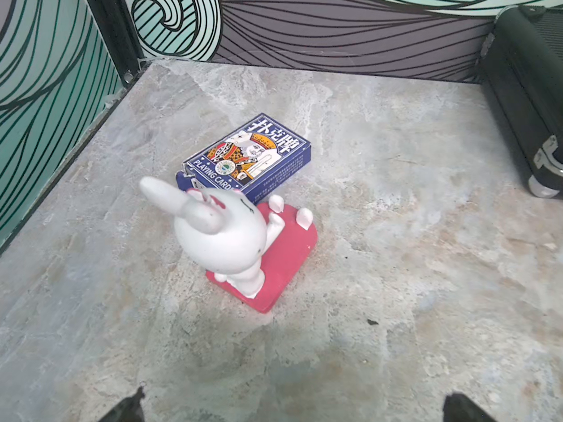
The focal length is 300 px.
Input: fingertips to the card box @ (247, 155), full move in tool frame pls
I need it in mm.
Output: left 37 mm, up 29 mm and forward 192 mm
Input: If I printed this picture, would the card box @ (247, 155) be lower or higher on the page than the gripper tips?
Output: higher
